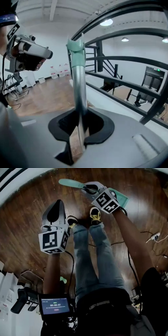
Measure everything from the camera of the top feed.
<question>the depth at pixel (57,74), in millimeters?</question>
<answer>2015 millimeters</answer>
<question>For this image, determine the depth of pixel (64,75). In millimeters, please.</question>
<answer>2126 millimeters</answer>
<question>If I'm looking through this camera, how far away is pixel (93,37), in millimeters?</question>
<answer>2240 millimeters</answer>
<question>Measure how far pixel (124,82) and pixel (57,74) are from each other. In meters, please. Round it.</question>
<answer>2.30 meters</answer>
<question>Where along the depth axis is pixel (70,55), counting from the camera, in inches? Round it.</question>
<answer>39 inches</answer>
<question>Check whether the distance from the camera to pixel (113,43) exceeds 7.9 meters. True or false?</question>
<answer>false</answer>
